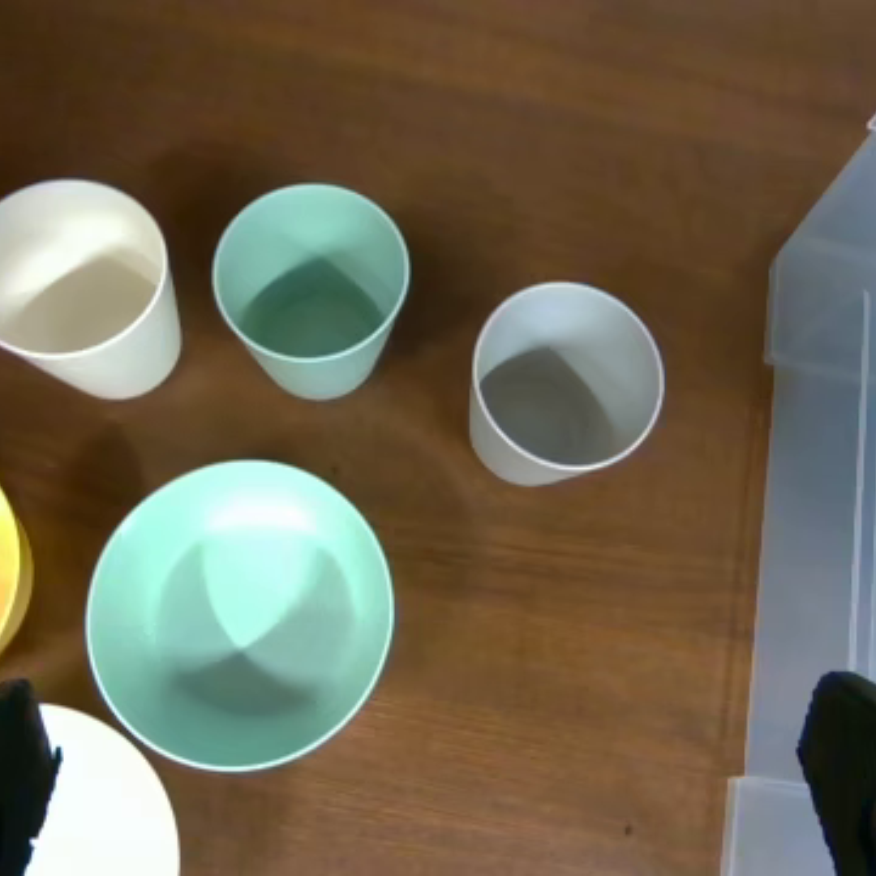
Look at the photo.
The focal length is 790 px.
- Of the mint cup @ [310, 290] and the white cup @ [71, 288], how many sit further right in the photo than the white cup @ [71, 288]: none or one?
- One
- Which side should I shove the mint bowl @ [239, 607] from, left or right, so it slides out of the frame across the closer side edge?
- Right
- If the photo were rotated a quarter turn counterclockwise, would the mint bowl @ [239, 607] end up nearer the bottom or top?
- Bottom
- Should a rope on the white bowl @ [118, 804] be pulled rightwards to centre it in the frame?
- Yes
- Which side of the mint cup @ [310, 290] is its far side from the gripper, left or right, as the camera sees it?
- Left
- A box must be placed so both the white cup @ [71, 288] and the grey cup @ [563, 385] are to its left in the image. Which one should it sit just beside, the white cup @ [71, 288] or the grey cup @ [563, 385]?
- The grey cup
